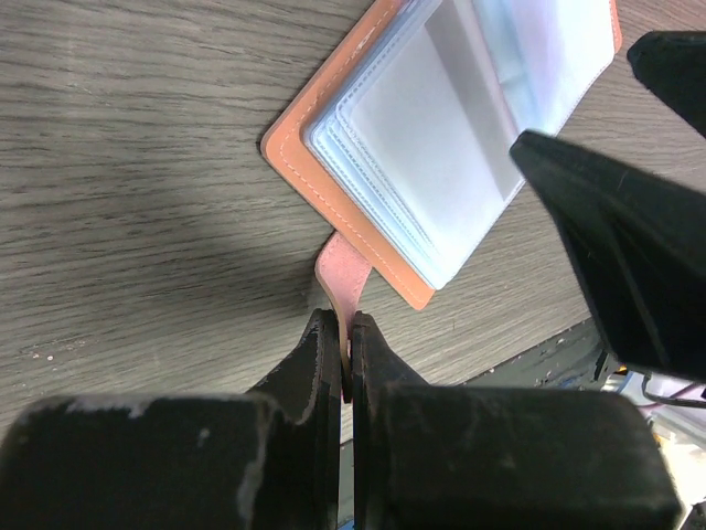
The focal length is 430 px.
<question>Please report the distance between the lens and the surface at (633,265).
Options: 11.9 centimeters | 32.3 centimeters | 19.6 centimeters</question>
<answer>11.9 centimeters</answer>
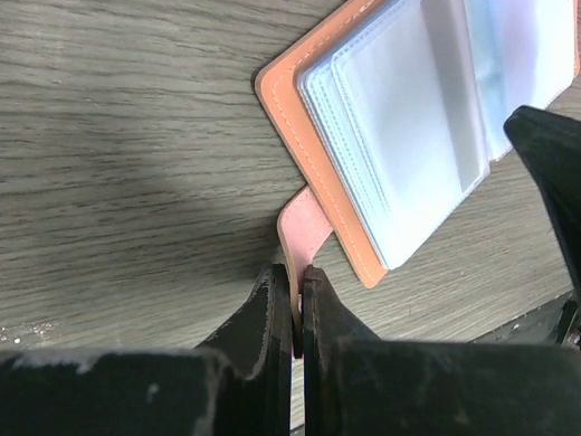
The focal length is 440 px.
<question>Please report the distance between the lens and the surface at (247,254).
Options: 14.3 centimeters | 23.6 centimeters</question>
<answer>14.3 centimeters</answer>
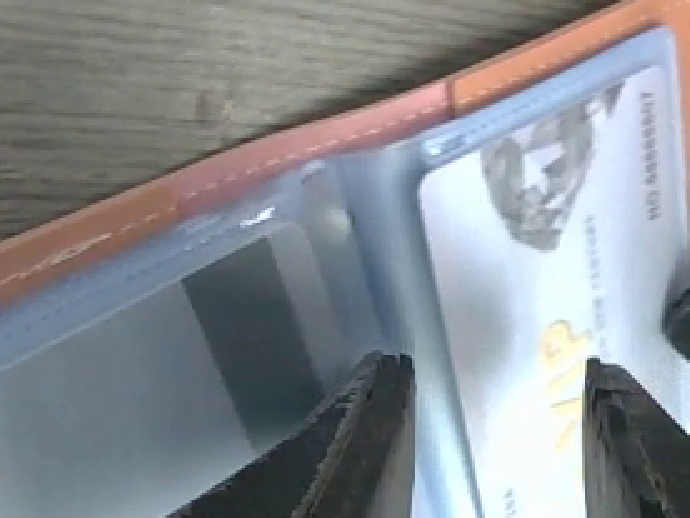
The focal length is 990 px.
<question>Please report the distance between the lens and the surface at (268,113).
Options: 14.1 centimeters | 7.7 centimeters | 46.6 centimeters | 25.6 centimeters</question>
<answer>14.1 centimeters</answer>
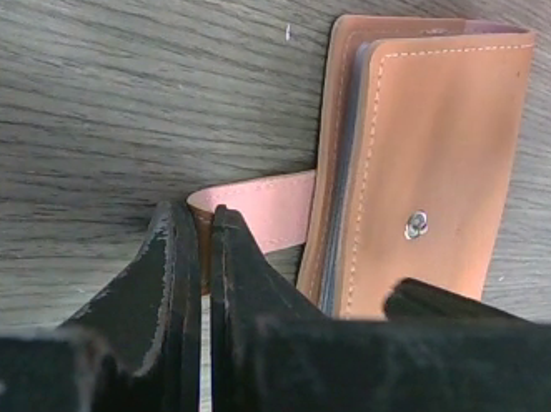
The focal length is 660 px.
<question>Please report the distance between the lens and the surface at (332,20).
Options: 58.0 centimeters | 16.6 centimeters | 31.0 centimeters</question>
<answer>16.6 centimeters</answer>
